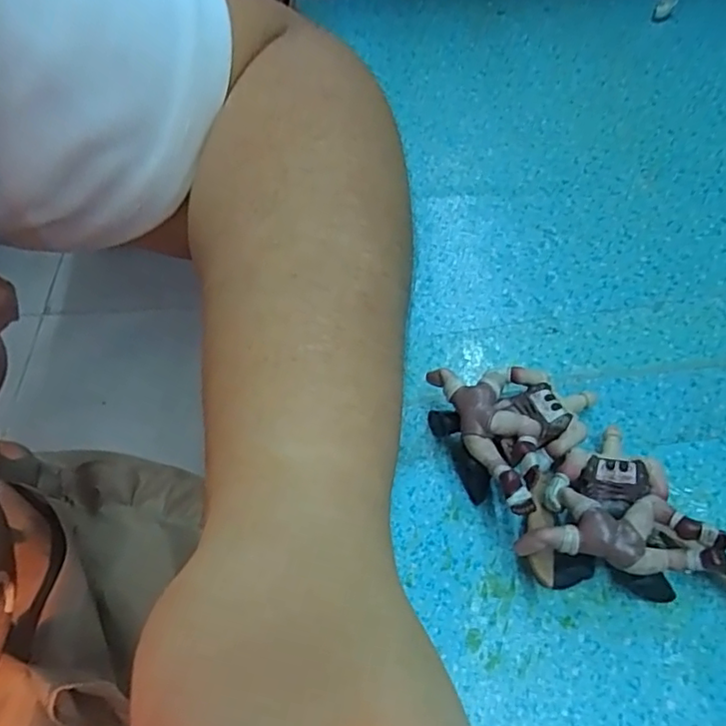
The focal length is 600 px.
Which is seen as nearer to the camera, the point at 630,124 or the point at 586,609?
the point at 586,609

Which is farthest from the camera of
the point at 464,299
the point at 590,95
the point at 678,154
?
the point at 590,95

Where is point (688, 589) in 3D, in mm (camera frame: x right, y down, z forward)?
(107, 75, 181)

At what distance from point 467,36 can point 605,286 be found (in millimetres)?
226

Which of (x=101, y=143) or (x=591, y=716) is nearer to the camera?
(x=591, y=716)

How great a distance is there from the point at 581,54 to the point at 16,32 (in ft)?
1.04

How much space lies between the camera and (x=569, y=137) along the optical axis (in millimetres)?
334

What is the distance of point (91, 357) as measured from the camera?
4.513 ft

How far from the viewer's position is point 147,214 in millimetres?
229

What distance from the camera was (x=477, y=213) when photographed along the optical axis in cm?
30.4

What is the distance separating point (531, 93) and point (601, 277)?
0.490ft

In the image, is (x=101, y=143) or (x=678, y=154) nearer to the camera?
(x=101, y=143)

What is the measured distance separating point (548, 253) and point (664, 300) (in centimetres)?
5.6

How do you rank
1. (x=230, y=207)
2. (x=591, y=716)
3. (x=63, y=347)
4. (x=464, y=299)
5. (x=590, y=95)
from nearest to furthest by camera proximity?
(x=591, y=716) → (x=230, y=207) → (x=464, y=299) → (x=590, y=95) → (x=63, y=347)

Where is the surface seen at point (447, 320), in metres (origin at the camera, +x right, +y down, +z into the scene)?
(0.038, -0.017, 0.263)

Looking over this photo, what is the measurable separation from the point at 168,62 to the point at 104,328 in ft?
4.18

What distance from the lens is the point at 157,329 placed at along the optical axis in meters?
1.37

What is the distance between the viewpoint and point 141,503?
382 mm

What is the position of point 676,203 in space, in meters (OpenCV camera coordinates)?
(0.154, -0.077, 0.292)

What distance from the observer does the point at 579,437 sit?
0.676 feet

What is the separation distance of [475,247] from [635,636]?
0.603 feet

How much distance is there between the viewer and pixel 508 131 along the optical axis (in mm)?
342

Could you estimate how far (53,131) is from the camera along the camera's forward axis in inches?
7.53
